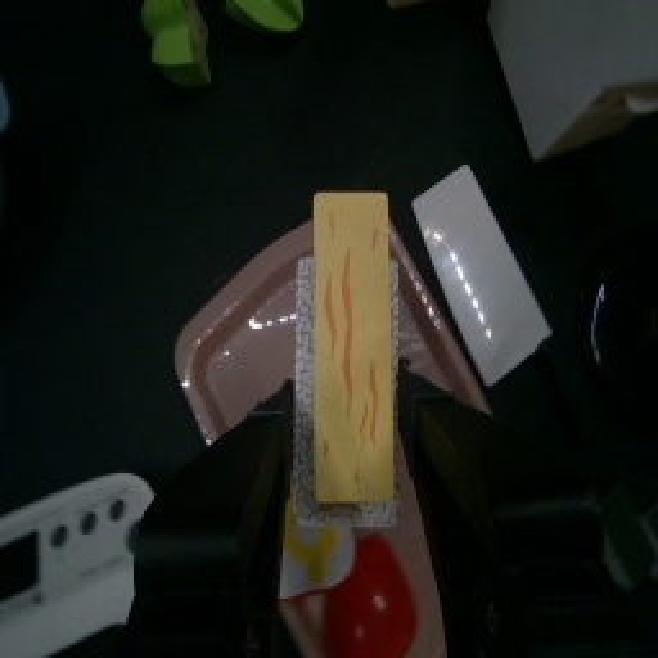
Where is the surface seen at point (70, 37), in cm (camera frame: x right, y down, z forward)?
(-17.7, -15.1, 27.2)

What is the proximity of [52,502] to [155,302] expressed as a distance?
0.099 m

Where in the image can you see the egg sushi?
(350, 361)

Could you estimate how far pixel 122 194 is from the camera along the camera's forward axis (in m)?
0.260

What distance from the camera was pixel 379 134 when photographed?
27.3cm

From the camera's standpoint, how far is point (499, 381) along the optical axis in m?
0.256

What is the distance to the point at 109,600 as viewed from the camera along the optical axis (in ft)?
0.641

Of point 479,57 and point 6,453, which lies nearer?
point 6,453

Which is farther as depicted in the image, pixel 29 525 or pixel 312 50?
pixel 312 50

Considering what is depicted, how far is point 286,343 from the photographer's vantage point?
0.825 ft

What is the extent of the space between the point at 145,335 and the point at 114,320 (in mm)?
21

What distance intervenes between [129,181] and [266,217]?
91 millimetres

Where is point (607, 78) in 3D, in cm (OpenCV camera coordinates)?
(14.2, -9.7, 20.4)

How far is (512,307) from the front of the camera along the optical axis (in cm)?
26.0

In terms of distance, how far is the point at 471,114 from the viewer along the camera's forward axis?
278 millimetres

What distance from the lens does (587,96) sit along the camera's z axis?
0.218 metres

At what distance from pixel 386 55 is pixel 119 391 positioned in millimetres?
244

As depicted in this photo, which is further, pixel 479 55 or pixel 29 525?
pixel 479 55

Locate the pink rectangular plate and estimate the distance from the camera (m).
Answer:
[245, 348], 0.250 m
